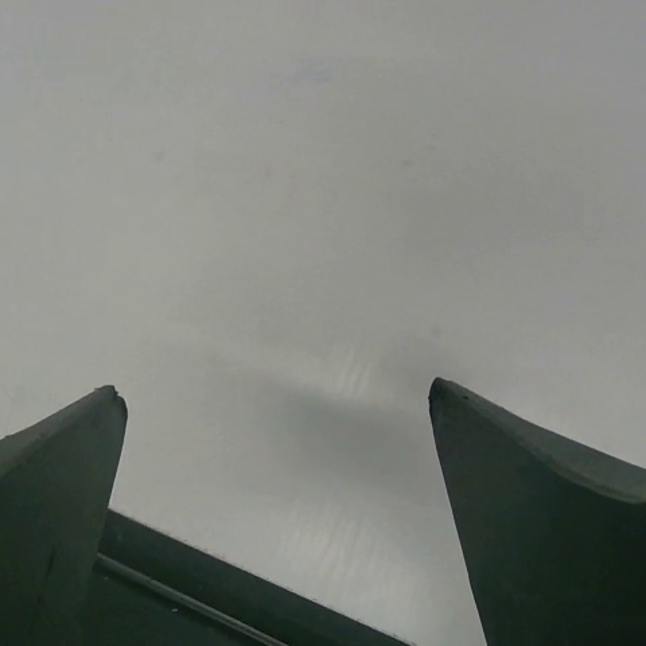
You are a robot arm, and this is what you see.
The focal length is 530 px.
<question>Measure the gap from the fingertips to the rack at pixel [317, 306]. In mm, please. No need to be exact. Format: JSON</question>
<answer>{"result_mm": null}</answer>
